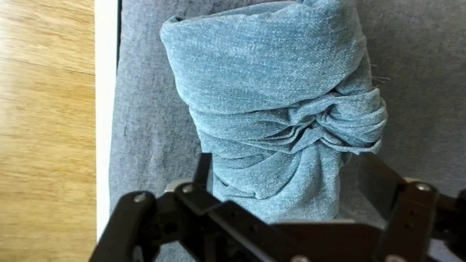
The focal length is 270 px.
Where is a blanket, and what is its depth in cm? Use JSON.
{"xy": [269, 65], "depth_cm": 31.5}
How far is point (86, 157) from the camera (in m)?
1.046
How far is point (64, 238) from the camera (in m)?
1.167
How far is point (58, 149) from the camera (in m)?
1.021
